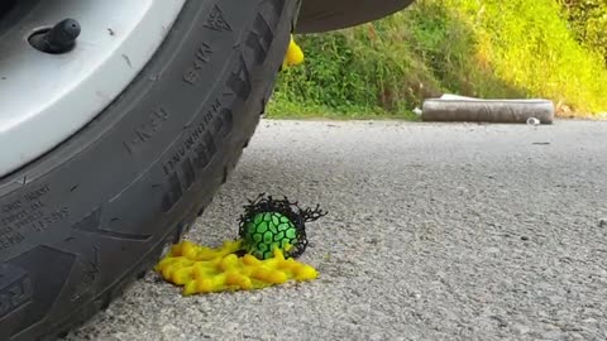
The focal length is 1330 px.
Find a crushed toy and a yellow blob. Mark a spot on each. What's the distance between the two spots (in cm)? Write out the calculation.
Crushed toy: pixel (247, 251), depth ≈ 112.0 cm
Yellow blob: pixel (228, 269), depth ≈ 106.2 cm
Difference across the image ≈ 1.7 cm
Depth difference = 112.0 - 106.2 = 5.8 cm
Straight-line distance = √(difference across the image² + depth difference²) = √(1.7² + 5.8²) = 6.0 cm
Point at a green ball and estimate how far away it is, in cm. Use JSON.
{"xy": [268, 234], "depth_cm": 111.0}
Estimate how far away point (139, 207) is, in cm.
84.1
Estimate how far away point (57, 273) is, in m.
0.81
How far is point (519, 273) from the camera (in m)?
1.08
